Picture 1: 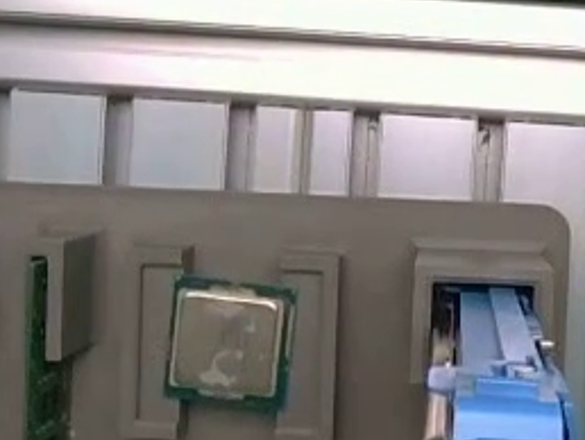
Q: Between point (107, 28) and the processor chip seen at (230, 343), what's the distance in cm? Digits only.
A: 11.0
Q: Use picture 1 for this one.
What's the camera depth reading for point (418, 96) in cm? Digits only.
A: 28.6
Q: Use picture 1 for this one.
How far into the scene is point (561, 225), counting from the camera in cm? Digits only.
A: 27.6
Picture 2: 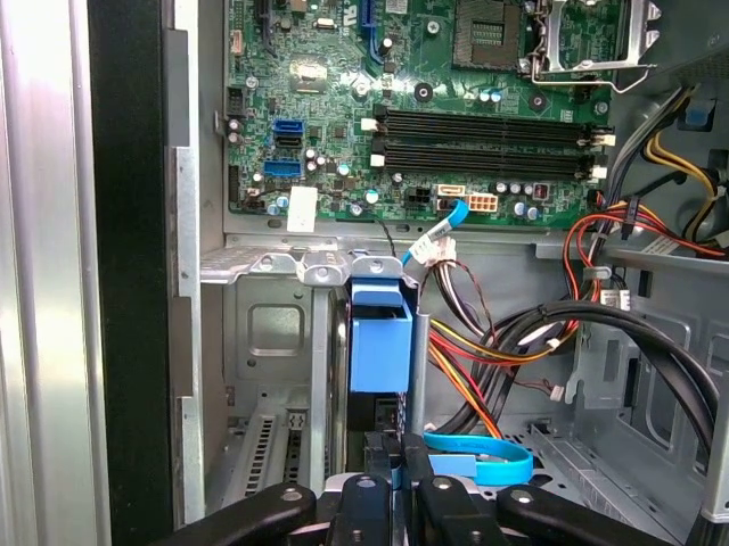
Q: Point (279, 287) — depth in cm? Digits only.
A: 30.6
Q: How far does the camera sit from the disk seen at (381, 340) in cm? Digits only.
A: 15.7
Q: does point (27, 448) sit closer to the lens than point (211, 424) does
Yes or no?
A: no
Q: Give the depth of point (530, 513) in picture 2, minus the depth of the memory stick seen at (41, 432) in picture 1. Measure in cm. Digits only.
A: -18.9
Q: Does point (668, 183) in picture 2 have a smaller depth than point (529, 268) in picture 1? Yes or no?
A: no
